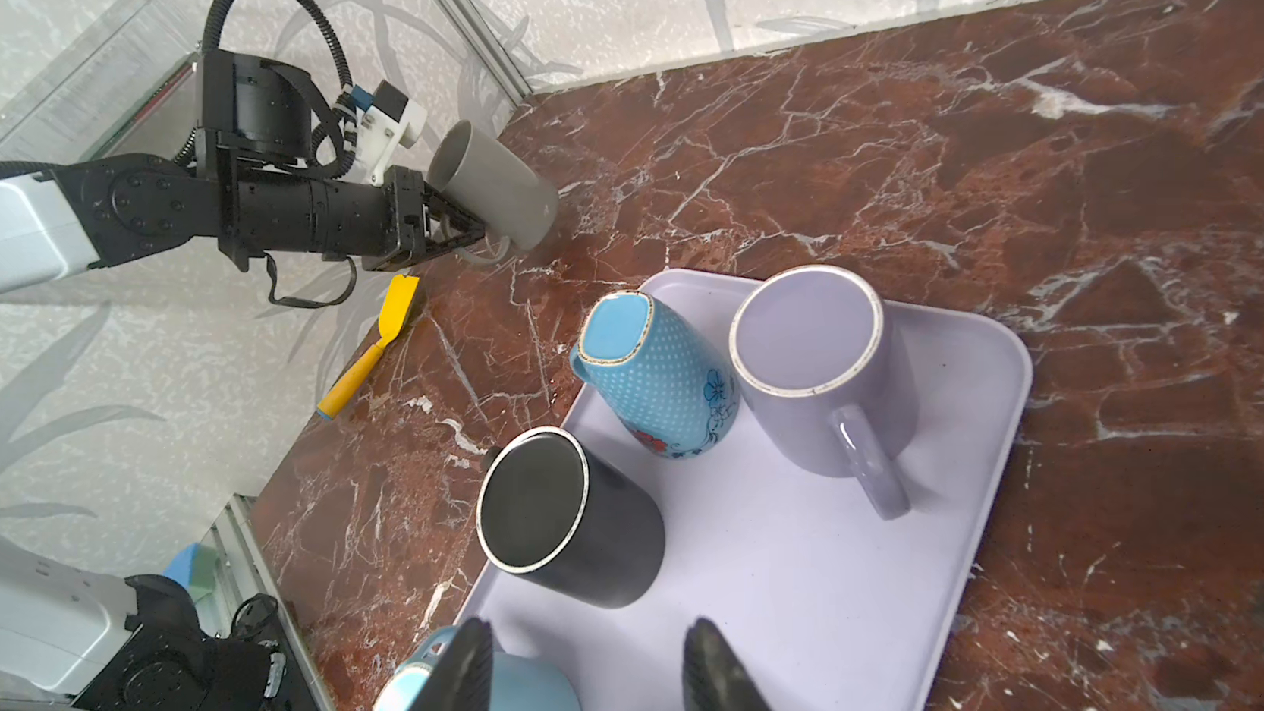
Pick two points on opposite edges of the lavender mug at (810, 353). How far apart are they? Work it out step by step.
Physical size ≈ 11.2 cm
Opposite edges: (801, 267), (824, 475)
Size in pixels = √((824 - 801)² + (475 - 267)²) = 209 px
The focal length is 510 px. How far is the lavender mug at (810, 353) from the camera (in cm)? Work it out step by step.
Depth = focal length · physical size / size in pixels = 510 · 11.2 / 209 = 27.3 cm
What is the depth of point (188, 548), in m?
0.64
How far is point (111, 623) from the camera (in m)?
0.37
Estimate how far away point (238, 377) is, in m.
0.70
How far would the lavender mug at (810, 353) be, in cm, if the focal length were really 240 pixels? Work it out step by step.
Depth = focal length · physical size / size in pixels = 240 · 11.2 / 209 = 12.9 cm
